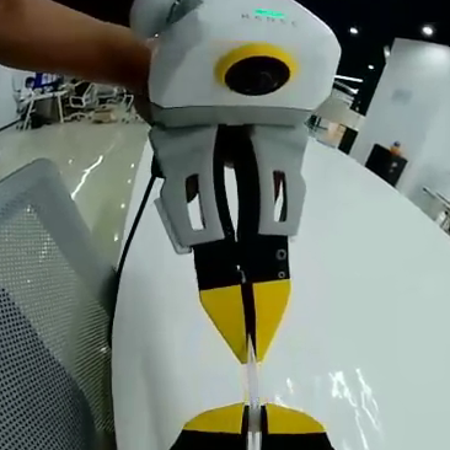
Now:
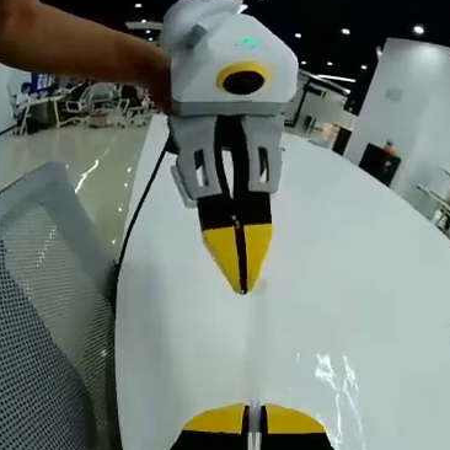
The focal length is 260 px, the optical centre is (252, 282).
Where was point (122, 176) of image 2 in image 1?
[125, 172]
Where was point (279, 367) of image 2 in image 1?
[292, 385]
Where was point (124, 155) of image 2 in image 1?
[128, 151]
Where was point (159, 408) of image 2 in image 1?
[161, 432]
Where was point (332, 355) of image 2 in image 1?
[345, 369]
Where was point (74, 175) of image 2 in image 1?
[74, 171]
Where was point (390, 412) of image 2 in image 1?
[404, 430]
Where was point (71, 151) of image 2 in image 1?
[75, 146]
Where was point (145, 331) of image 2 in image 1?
[146, 344]
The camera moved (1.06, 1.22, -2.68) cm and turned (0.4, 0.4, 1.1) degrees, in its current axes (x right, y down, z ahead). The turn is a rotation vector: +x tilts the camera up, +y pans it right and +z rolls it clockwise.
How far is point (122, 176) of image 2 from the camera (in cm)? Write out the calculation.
Match in image 1: (125, 172)
Lens distortion: too large to triangulate
Depth by eye ~ 222.5 cm
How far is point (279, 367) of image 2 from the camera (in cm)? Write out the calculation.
Match in image 1: (292, 385)
Lens distortion: too large to triangulate
Depth by eye ~ 27.2 cm
